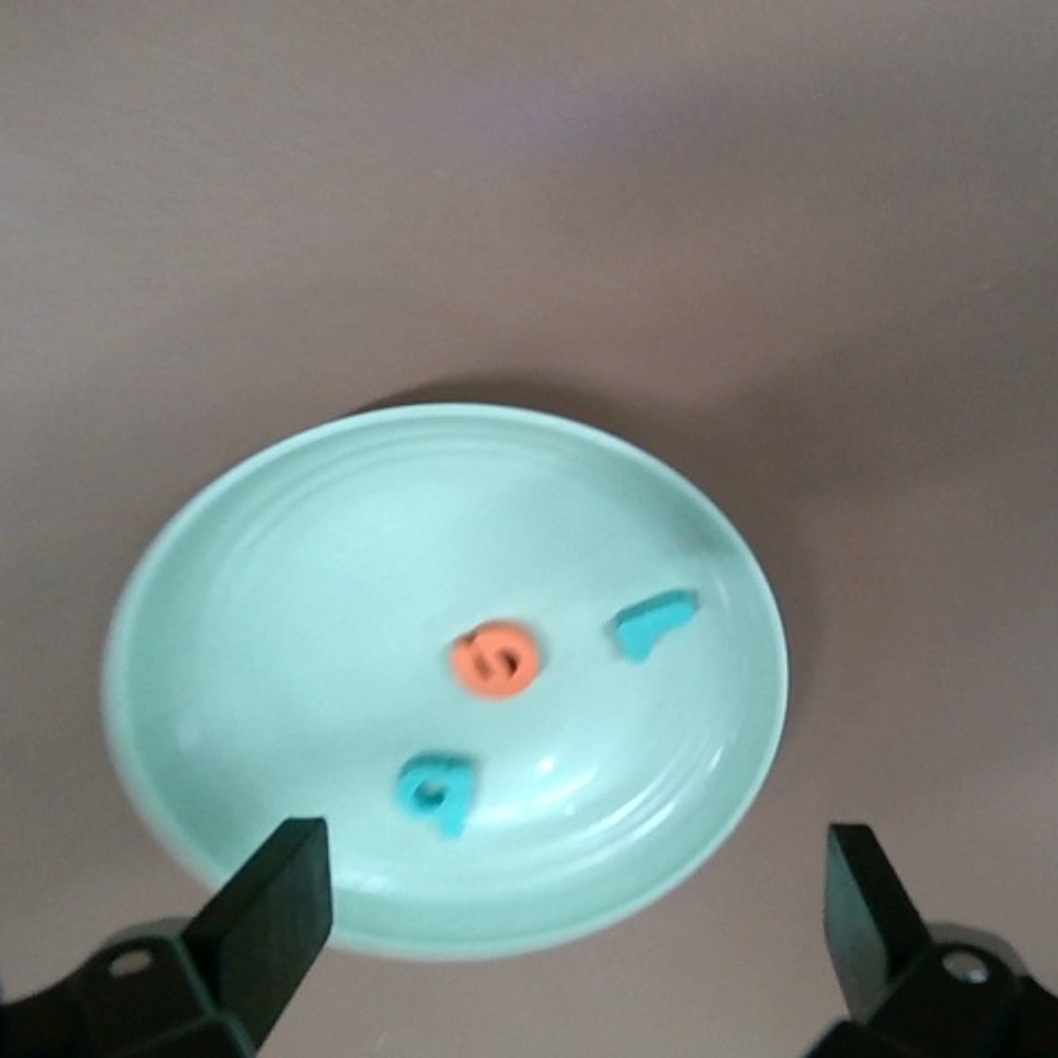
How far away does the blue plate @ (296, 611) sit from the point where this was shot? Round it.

0.25 metres

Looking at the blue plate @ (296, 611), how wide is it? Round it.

0.20 metres

